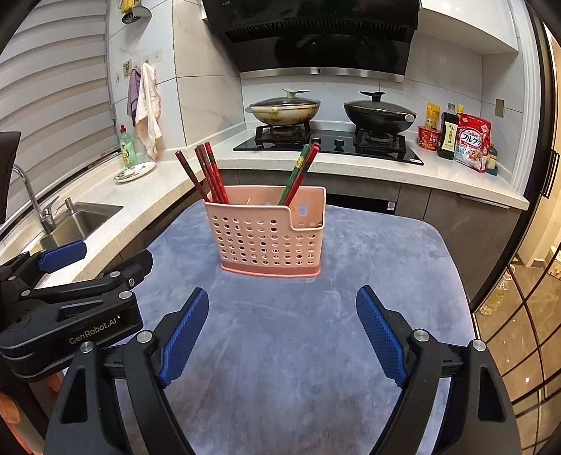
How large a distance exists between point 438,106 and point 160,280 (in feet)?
4.62

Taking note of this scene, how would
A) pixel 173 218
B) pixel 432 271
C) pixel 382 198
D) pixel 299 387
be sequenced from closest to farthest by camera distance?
pixel 299 387 → pixel 432 271 → pixel 173 218 → pixel 382 198

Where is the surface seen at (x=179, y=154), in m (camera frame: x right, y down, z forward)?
(-0.129, -0.094, 0.256)

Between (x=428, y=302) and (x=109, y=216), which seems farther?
(x=109, y=216)

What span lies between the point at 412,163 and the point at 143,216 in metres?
0.89

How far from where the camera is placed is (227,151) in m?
0.90

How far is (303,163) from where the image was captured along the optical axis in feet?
0.89

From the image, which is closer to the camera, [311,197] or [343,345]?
[343,345]

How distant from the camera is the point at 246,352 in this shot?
10.88 inches

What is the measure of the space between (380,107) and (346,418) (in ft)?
3.01

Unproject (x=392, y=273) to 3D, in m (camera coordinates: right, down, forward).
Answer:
(0.212, 0.087, 0.380)

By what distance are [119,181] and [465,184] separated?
4.326 ft

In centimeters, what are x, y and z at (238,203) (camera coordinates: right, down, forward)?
(-7.3, -4.2, 38.7)

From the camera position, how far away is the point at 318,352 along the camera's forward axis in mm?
273

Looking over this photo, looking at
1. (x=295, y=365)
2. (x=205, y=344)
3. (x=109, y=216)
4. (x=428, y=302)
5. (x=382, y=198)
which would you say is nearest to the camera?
(x=295, y=365)

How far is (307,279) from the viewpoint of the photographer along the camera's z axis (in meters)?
0.39

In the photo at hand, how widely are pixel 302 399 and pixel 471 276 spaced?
41.54 inches

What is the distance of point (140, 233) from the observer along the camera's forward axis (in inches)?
20.15

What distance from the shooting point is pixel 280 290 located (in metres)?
0.37

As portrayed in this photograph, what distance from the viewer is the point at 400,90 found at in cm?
91.8

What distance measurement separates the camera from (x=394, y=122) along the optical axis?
2.334 feet

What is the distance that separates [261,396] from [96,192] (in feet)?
3.13

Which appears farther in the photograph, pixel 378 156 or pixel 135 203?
pixel 378 156
